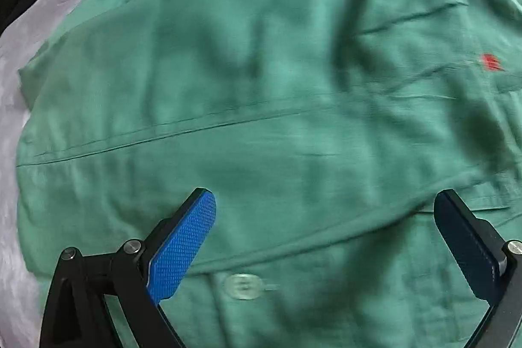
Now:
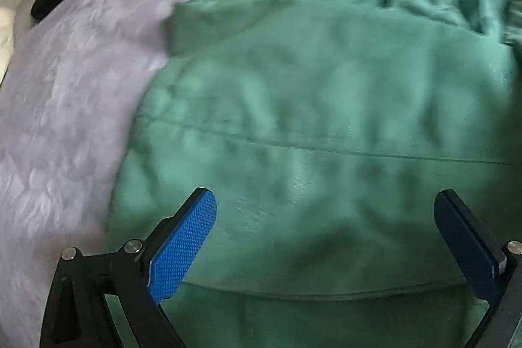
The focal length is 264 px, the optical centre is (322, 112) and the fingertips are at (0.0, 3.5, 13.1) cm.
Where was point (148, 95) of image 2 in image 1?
[18, 149]
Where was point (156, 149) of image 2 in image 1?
[23, 189]
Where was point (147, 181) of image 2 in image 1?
[27, 214]
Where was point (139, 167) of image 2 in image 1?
[22, 206]
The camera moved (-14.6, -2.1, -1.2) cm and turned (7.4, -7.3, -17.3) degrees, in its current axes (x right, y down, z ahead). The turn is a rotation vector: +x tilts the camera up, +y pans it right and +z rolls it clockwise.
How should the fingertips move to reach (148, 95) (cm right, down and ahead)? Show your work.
In image 1: (18, 149)
Lens distortion: too large to triangulate
Depth ≈ 16.4 cm
Right of the camera ≈ -12.8 cm
Down from the camera ≈ -1.3 cm
Offset = (right, down, depth) - fingertips = (-12.8, -1.3, 16.4) - (0.0, 3.5, 13.1) = (-12.8, -4.8, 3.3) cm
Is that point where the fingertips would close? no
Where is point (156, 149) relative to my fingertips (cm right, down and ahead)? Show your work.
In image 1: (23, 189)
Lens distortion: too large to triangulate
Depth ≈ 15.3 cm
Right of the camera ≈ -11.3 cm
Down from the camera ≈ 2.5 cm
Offset = (right, down, depth) - fingertips = (-11.3, 2.5, 15.3) - (0.0, 3.5, 13.1) = (-11.3, -1.0, 2.2) cm
Is that point where the fingertips would close? no
